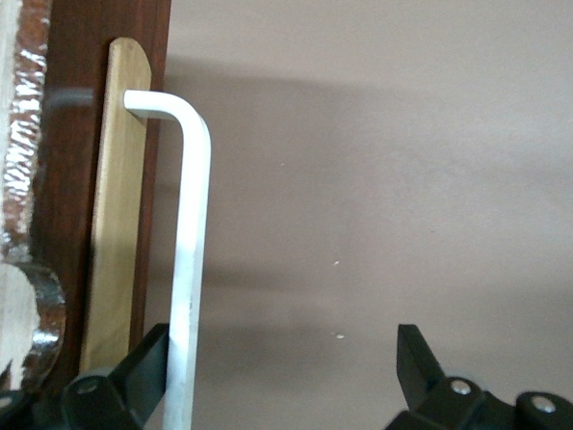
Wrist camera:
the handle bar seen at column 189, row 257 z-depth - 5 inches
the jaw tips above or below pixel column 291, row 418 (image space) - above
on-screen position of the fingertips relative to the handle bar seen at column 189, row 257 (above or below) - below
